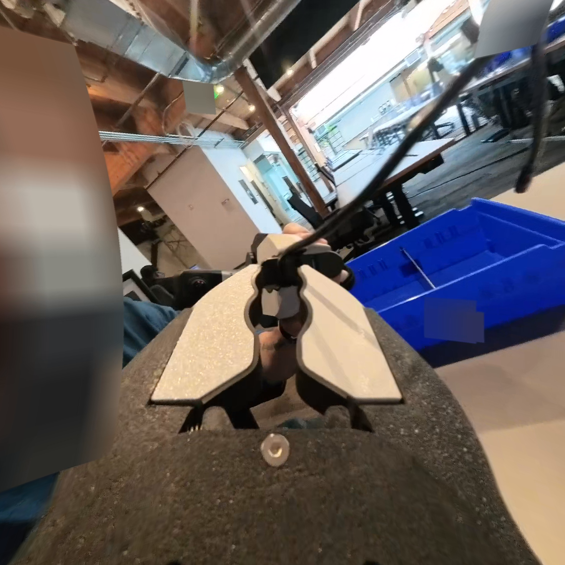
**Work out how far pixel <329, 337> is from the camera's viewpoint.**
About 8.1 centimeters from the camera.

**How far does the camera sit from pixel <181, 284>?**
Its depth is about 25.0 centimeters.

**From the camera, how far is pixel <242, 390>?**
The camera is 7.1 centimeters from pixel <242, 390>.

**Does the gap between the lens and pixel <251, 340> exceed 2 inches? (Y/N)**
Y

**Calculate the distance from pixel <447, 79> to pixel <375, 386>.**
Looks like 504.8 centimeters.

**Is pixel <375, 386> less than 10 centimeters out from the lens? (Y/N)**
Y

